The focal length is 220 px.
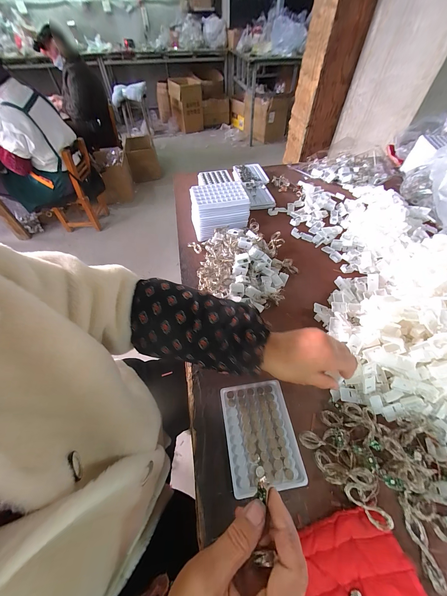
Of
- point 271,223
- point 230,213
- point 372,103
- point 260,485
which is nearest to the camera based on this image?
point 260,485

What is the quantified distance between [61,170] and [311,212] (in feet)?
5.166

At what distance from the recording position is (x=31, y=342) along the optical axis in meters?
0.169

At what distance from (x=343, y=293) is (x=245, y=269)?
0.201 metres

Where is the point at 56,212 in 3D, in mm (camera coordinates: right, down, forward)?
(-1332, -688, 1752)

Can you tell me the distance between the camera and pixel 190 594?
0.476 ft

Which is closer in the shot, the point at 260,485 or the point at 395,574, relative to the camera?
the point at 260,485

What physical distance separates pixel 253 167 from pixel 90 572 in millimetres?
946

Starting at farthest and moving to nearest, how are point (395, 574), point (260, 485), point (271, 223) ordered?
point (271, 223) → point (395, 574) → point (260, 485)

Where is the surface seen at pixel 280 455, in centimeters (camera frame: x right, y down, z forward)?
(7.6, 20.9, 29.1)

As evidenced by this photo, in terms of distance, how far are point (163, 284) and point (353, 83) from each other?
140.0 centimetres

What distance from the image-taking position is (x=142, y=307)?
0.906 ft

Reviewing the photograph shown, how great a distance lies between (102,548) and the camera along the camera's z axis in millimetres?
192

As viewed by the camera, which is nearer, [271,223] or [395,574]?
[395,574]

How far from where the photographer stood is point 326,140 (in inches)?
51.47

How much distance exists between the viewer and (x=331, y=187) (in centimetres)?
71.7

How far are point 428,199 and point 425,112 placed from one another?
19.26 inches

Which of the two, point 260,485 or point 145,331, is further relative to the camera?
point 145,331

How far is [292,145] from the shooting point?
1293 mm

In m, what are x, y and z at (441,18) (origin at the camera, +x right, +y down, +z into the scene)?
(0.677, -0.865, 0.679)

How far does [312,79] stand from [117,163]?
1.685 meters

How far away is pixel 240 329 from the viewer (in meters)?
0.258

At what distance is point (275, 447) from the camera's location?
296mm
